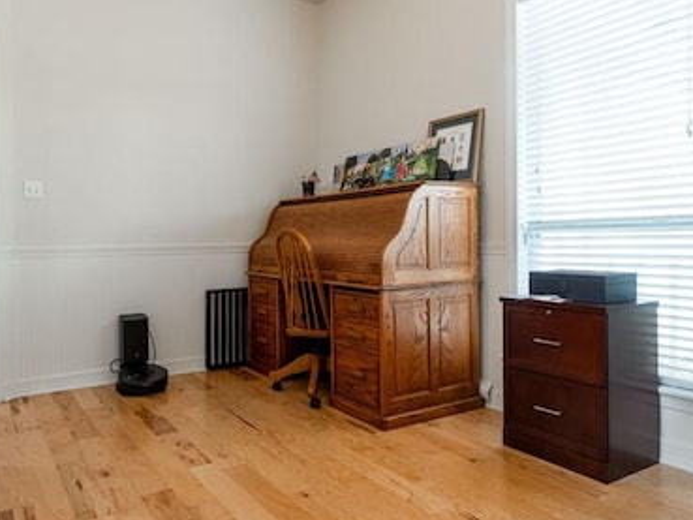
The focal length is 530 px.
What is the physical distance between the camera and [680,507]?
205 centimetres

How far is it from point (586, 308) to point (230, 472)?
1.51 meters

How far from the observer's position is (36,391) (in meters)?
2.91

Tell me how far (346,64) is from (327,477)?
2.93 m

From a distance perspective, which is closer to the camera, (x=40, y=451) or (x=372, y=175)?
(x=40, y=451)

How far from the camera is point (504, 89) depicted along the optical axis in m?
2.93

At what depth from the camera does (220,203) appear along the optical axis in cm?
369

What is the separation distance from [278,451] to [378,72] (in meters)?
2.55

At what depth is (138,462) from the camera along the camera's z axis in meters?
2.07

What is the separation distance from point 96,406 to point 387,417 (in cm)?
156

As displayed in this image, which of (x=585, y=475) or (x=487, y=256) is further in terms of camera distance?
(x=487, y=256)

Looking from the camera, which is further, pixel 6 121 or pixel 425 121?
pixel 425 121

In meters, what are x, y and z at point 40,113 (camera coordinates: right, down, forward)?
(-1.84, -0.88, 2.89)

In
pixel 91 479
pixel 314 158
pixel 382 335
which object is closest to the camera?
pixel 91 479

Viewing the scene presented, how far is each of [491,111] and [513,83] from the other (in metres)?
0.17

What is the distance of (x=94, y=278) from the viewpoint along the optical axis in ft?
10.3

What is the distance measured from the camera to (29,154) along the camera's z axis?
2.85 m

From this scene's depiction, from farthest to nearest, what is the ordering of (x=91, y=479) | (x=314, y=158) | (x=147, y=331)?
1. (x=314, y=158)
2. (x=147, y=331)
3. (x=91, y=479)

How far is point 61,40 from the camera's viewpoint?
9.69 ft

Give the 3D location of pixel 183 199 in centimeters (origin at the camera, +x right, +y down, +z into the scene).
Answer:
(-113, -41, 350)

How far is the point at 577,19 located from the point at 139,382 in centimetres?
294

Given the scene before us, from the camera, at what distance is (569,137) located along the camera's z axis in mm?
2769

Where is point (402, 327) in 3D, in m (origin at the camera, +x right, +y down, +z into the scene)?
(0.25, 0.33, 2.70)
